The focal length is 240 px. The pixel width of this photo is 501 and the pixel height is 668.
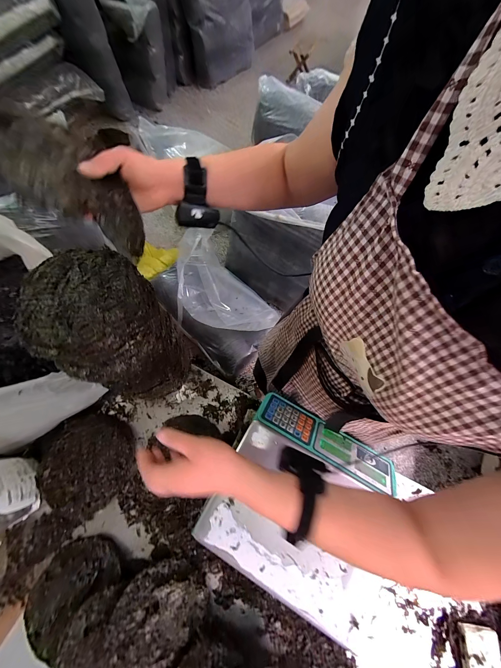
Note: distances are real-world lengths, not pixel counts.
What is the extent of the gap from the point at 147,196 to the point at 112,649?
810 millimetres

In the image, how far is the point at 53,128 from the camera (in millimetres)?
297

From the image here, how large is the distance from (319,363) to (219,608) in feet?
1.95

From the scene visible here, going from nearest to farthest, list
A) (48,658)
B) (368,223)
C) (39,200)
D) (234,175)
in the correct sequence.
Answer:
(368,223) → (39,200) → (234,175) → (48,658)

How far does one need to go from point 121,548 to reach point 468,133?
87.3 cm

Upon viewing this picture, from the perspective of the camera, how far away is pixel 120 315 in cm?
39.1

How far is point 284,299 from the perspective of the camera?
1384 millimetres

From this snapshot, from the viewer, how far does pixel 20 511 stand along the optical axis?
529 millimetres

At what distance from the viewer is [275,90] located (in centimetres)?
104.6

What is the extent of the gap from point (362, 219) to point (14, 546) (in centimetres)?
95.1

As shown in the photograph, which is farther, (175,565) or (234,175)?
(175,565)

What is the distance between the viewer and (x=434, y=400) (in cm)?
20.8

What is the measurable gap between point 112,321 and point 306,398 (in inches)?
15.85

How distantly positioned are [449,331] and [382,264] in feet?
0.25

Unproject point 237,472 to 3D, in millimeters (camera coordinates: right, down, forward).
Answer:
(-15, 167, 295)

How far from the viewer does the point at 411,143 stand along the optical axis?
171 millimetres

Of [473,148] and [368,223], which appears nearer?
[473,148]

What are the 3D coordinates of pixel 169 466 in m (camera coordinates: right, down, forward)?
(-0.107, 0.175, 0.322)

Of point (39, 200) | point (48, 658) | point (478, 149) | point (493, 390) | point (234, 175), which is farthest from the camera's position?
point (48, 658)

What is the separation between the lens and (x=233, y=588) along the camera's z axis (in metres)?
0.55

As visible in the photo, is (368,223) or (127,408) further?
(127,408)

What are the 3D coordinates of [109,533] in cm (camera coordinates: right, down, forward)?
(-33.7, 47.4, 58.3)

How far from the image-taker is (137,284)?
40.9cm
